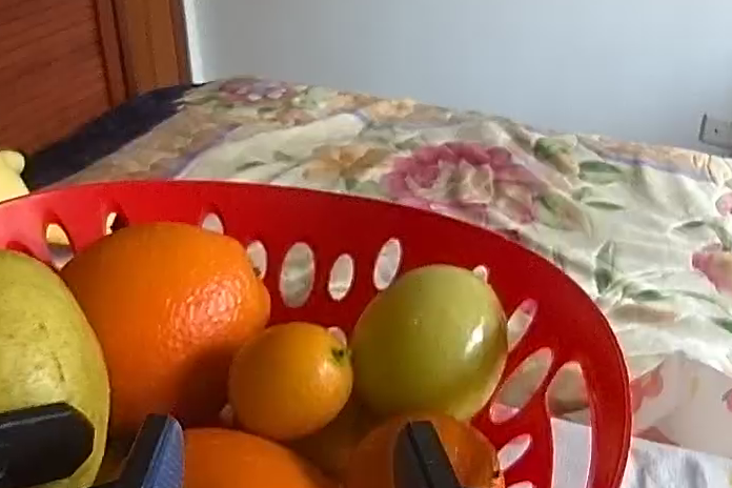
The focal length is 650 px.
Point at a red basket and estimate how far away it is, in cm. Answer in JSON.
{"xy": [342, 248], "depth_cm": 26.8}
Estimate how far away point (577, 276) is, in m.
0.802
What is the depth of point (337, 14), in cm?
198.6
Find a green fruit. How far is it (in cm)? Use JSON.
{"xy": [429, 348], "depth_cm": 18.4}
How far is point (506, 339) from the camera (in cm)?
19.1
